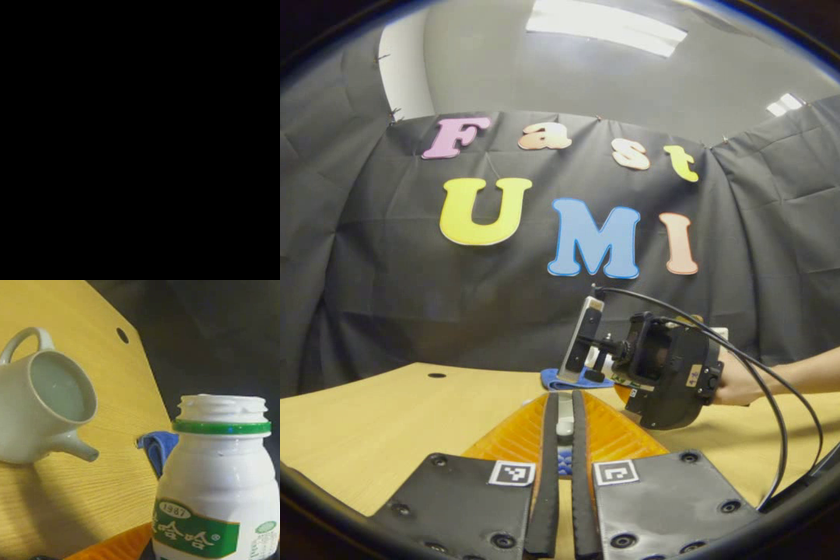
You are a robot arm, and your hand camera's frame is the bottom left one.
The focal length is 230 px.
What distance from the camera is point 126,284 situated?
20.97 inches

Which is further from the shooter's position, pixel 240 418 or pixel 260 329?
pixel 260 329

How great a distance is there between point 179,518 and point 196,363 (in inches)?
21.25

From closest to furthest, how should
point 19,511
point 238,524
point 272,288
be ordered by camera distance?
point 238,524, point 19,511, point 272,288

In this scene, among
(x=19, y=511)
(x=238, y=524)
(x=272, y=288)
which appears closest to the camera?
(x=238, y=524)

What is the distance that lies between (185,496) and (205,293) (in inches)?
25.45

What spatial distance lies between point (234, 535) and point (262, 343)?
0.57 meters

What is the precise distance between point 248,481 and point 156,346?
59.9 centimetres

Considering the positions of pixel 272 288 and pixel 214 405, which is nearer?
pixel 214 405

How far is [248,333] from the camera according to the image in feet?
1.68

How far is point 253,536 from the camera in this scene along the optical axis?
0.242ft

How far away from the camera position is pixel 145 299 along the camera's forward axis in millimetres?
565

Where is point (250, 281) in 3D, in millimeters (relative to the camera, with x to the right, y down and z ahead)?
(270, -480, 476)

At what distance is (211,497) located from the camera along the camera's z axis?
0.08m

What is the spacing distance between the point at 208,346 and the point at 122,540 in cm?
56.4

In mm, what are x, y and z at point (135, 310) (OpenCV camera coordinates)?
(-38, -361, 589)

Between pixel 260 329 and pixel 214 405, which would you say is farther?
pixel 260 329

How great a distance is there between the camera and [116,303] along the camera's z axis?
0.57 m

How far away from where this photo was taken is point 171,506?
0.287 feet

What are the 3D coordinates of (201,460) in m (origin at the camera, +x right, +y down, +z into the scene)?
(0.023, 0.017, 0.084)

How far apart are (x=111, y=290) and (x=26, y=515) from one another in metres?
0.65

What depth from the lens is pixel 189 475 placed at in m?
0.09

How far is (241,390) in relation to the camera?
508mm
